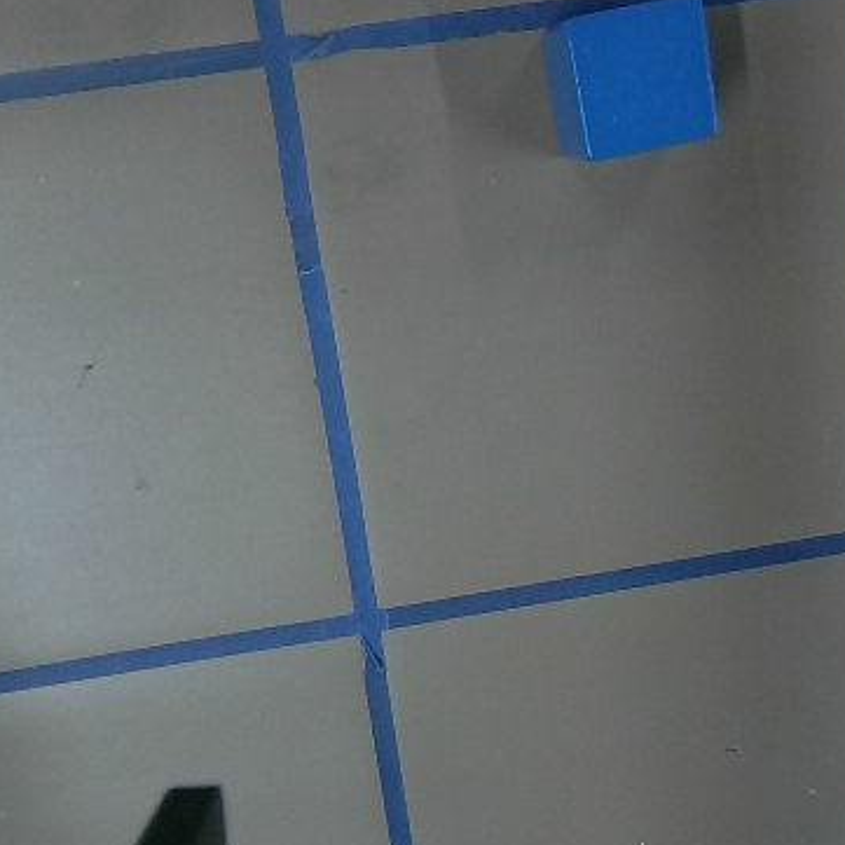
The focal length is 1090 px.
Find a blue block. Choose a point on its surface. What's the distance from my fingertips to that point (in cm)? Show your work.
Where the fingertips would meet: at (549, 806), depth ≈ 16.0 cm
Blue block: at (628, 66), depth ≈ 38.5 cm
Forward = object depth - fingertip depth = 38.5 - 16.0 = 22.5 cm
Right of the fingertips ≈ 4.5 cm
Down from the fingertips ≈ -18.2 cm
Straight-line distance = √(forward² + right² + down²) = √(22.5² + 4.5² + (-18.2)²) = 29.3 cm
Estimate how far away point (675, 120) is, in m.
0.390
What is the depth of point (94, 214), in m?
0.423
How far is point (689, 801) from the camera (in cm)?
52.2
